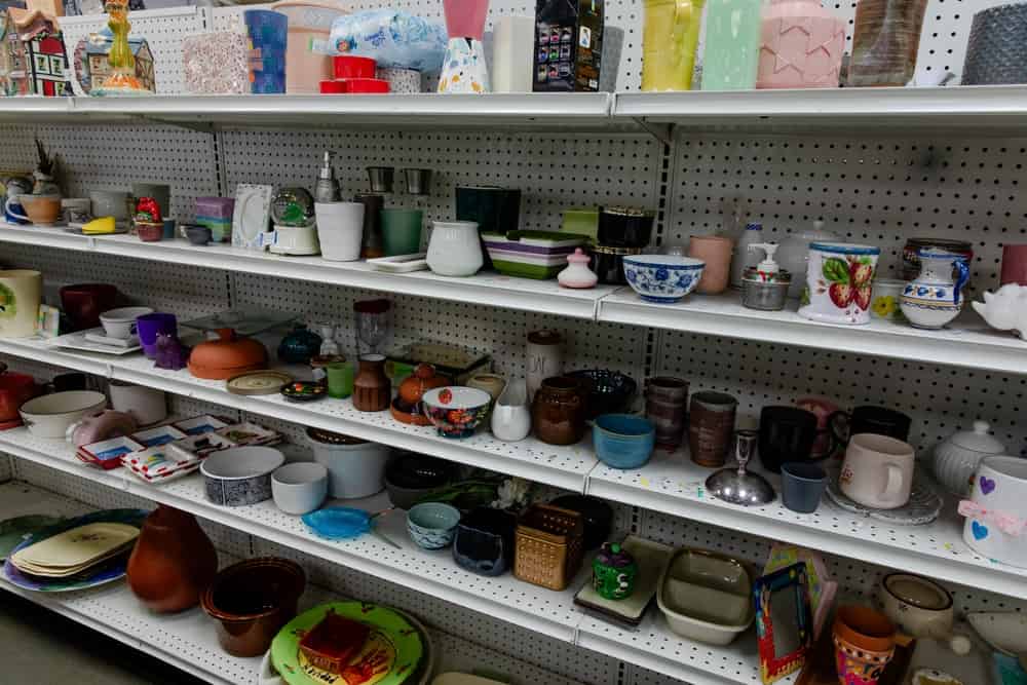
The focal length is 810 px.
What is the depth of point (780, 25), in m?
1.173
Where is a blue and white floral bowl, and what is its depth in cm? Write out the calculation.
Pixel: (662, 276)
Edges: (624, 275), (701, 276)
Size in the image = √((701 − 624)² + (276 − 275)²) = 77 px
Actual size ≈ 12.2 cm
Depth = focal length × actual size / size in the image = 810 × 12.2 / 77 = 128.3 cm
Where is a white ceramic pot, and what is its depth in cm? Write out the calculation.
Pixel: (60, 411)
Edges: (22, 420), (106, 397)
Size in the image = √((106 − 22)² + (420 − 397)²) = 87 px
Actual size ≈ 23.6 cm
Depth = focal length × actual size / size in the image = 810 × 23.6 / 87 = 219.7 cm
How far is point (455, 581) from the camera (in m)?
1.582
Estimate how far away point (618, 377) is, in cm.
163.0
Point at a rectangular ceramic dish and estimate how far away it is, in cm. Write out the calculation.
Pixel: (531, 252)
Edges: (489, 253), (584, 242)
Size in the image = √((584 − 489)² + (253 − 242)²) = 96 px
Actual size ≈ 17.5 cm
Depth = focal length × actual size / size in the image = 810 × 17.5 / 96 = 147.7 cm
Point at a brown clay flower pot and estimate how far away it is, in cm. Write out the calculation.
Pixel: (170, 561)
Edges: (164, 612), (178, 509)
Size in the image = √((178 − 164)² + (612 − 509)²) = 104 px
Actual size ≈ 25.1 cm
Depth = focal length × actual size / size in the image = 810 × 25.1 / 104 = 195.5 cm
